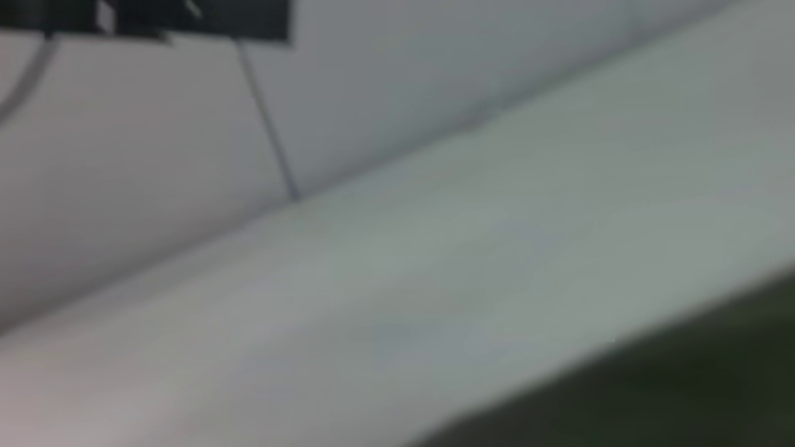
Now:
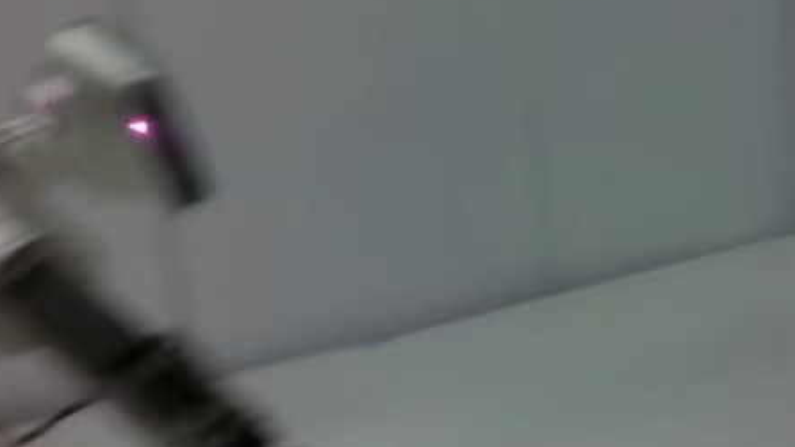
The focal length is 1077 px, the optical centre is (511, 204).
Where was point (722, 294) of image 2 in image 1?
out of view
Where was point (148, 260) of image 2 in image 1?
[218, 89]
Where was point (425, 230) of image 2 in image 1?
[486, 6]
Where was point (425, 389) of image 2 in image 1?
[523, 156]
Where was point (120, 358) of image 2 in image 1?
moved
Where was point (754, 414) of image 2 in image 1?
out of view
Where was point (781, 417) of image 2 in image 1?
out of view
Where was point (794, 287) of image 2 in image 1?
out of view
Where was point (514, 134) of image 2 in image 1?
out of view
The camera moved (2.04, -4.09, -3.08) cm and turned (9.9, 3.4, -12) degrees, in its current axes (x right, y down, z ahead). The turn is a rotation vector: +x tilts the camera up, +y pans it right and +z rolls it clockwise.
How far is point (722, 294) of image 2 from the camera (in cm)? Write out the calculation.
Match in image 1: out of view, so can't triangulate
Depth ≈ 104.0 cm
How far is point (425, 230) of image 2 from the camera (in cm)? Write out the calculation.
Match in image 1: (486, 6)
Lens distortion: small
Without the rotation = (486, 6) rotated by (-9.9, -3.4, 12) degrees = (445, 185)
Disparity in y = 185 − 230 = -45 px
Pixels from centre = 185 − 204 = -19 px
Depth = (focal length × move down − pixels from centre × move ahead) ÷ disparity = (1077 × (-4.09) − (-19) × (-3.08)) ÷ (-45) = (-4404.93 − 58.52) ÷ (-45) = -4463.45 ÷ (-45) = 99.2 cm
